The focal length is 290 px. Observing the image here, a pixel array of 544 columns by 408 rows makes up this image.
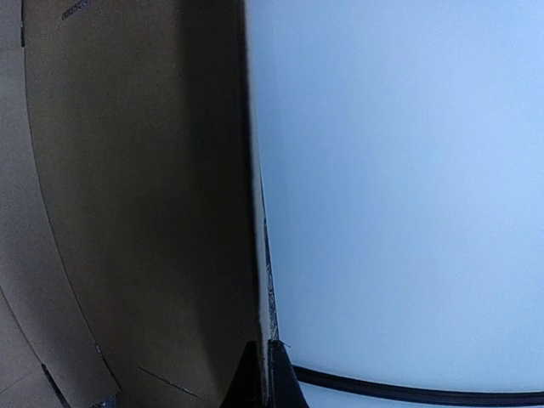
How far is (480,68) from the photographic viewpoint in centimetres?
34.1

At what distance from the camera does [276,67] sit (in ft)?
1.59

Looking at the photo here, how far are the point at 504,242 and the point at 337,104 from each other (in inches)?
15.83

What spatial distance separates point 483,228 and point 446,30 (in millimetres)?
345

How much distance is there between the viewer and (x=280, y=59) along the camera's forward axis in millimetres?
475

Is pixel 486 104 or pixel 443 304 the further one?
pixel 443 304

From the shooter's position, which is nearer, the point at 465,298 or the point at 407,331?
the point at 465,298

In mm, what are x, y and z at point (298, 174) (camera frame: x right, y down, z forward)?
(64, -56, 538)

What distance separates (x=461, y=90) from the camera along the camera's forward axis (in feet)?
1.21

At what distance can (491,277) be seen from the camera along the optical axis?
43.3cm

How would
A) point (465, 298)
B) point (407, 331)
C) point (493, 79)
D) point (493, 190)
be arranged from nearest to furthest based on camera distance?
point (493, 79)
point (493, 190)
point (465, 298)
point (407, 331)

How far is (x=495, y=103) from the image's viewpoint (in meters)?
0.35

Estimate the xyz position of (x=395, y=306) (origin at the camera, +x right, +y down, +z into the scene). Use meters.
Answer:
(0.276, 0.213, 0.543)

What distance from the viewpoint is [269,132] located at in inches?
20.99

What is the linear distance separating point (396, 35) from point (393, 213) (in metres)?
0.31

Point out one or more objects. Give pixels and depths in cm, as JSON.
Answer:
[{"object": "sheet", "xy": [391, 187], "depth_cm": 47.5}]

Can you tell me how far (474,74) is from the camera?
0.35 meters

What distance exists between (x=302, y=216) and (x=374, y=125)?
0.22 metres
